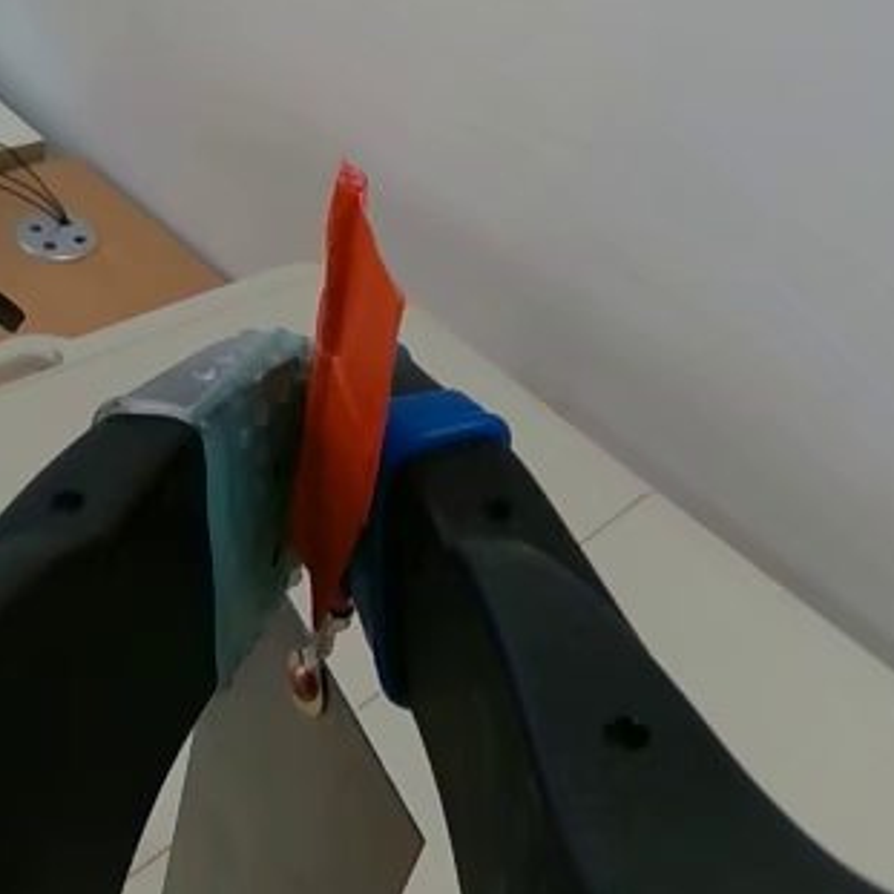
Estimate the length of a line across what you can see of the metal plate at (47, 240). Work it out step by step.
Actual span: about 7.3 cm
Edge pixels: (15, 232), (92, 244)
Span in pixels = sqrt((92 - 15)^2 + (244 - 232)^2) = 78 px
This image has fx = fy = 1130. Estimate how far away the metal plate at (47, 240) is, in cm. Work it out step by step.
Distance = focal length * actual span / span in pixels = 1130 * 7.3 / 78 = 105.8 cm
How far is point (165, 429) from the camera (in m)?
0.102
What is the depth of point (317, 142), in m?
0.955
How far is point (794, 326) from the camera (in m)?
0.722
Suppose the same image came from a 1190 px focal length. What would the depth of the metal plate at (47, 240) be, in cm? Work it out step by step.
Distance = focal length * actual span / span in pixels = 1190 * 7.3 / 78 = 111.4 cm
